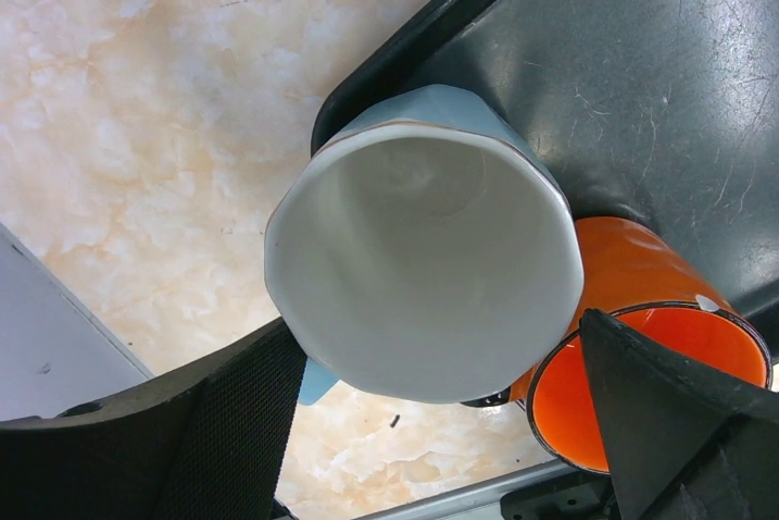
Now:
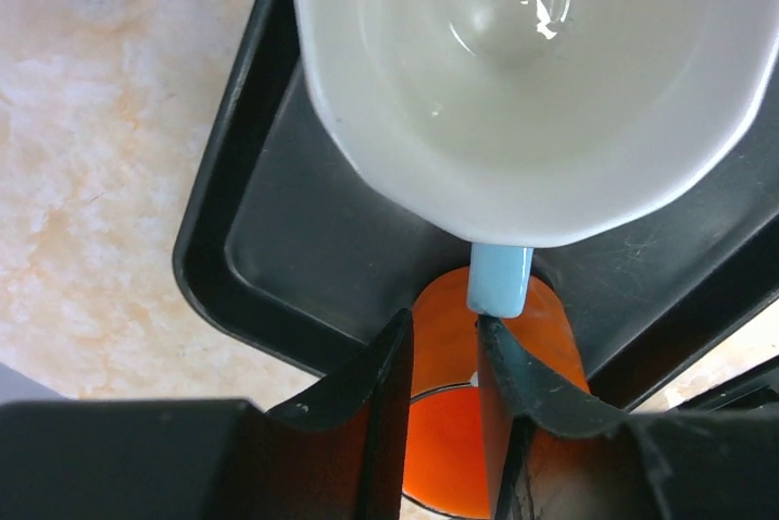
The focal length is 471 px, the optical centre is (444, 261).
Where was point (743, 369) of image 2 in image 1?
[776, 389]
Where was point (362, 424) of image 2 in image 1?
on the gripper
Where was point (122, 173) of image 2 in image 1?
out of view
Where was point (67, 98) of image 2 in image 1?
out of view
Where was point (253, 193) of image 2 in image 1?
[432, 66]
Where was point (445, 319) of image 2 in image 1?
[622, 252]
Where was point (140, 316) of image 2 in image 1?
[202, 168]
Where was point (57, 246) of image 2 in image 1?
[141, 45]
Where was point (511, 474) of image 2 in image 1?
on the gripper
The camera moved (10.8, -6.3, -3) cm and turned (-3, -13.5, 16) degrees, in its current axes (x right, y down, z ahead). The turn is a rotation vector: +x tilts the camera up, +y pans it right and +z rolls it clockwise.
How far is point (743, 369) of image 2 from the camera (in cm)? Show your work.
Same point in image 1: (776, 389)
Lens distortion: small
With the camera's turn undone = (776, 389) rotated by (3, 13.5, -16) degrees = (1001, 255)
Parallax in x = 1001 - 743 = 258 px
Pixels from centre = 1001 - 444 = 557 px
Depth = (focal length × move right - pixels from centre × move ahead) / parallax = (471 × 10.8 - 557 × (-3)) / 258 = (5086.8 - (-1671)) / 258 = 6757.8 / 258 = 26.2 cm
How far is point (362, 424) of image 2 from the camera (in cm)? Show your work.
Same point in image 1: it moves with the camera, so can't triangulate
Estimated depth ≈ 6.7 cm
